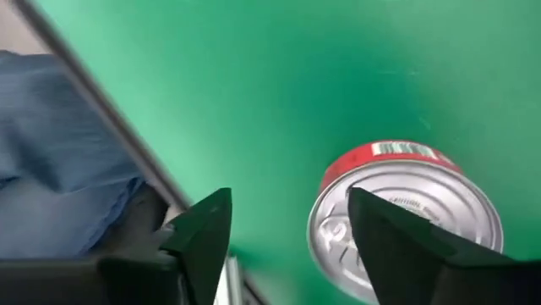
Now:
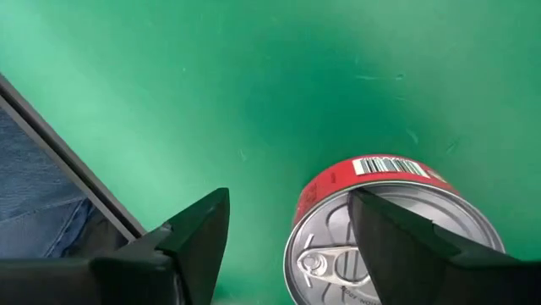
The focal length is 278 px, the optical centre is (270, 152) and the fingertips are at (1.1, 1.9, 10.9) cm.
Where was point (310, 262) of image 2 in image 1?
[331, 228]
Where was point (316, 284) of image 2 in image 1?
[335, 247]
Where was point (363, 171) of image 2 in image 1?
[380, 152]
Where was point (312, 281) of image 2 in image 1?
[332, 245]
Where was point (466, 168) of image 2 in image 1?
[473, 153]
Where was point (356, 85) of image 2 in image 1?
[376, 79]
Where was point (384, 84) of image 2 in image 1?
[400, 78]
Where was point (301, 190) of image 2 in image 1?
[327, 166]
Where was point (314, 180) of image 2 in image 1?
[338, 159]
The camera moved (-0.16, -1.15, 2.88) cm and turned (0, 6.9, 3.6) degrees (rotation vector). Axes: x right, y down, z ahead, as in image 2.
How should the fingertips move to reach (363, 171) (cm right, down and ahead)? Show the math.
Match in image 1: (380, 152)
Lens distortion: small
Corrected for the turn = (380, 152) rotated by (0, -6.9, -3.6) degrees = (343, 146)
Parallax in y = 146 - 171 = -25 px
Pixels from centre = 146 - 152 = -6 px
Depth = (focal length * move down - pixels from centre * move ahead) / parallax = (278 * (-1.15) - (-6) * 2.88) / (-25) = (-319.7 - (-17.28)) / (-25) = -302.42 / (-25) = 12.1 cm
Right of the camera = (x - centre x) * depth / focal length = (363 - 270) * 12.1 / 278 = 4.0 cm
Down from the camera = (y - centre y) * depth / focal length = (171 - 152) * 12.1 / 278 = 0.8 cm
Offset = (right, down, depth) - fingertips = (4.0, 0.8, 12.1) - (1.1, 1.9, 10.9) = (2.9, -1.1, 1.2) cm
Would closing now pinch that exact spot? maybe
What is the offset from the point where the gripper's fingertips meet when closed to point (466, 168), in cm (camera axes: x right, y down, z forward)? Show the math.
Match in image 1: (473, 153)
Lens distortion: small
Corrected for the turn = (473, 153) rotated by (0, -6.9, -3.6) degrees = (425, 142)
Parallax in x = 425 - 466 = -41 px
Pixels from centre = 425 - 270 = 155 px
Depth = (focal length * move right - pixels from centre * move ahead) / parallax = (278 * (-0.16) - 155 * 2.88) / (-41) = (-44.48 - 446.4) / (-41) = -490.88 / (-41) = 12.0 cm
Right of the camera = (x - centre x) * depth / focal length = (466 - 270) * 12.0 / 278 = 8.5 cm
Down from the camera = (y - centre y) * depth / focal length = (168 - 152) * 12.0 / 278 = 0.7 cm
Offset = (right, down, depth) - fingertips = (8.5, 0.7, 12.0) - (1.1, 1.9, 10.9) = (7.4, -1.2, 1.1) cm
Would closing now pinch that exact spot? no
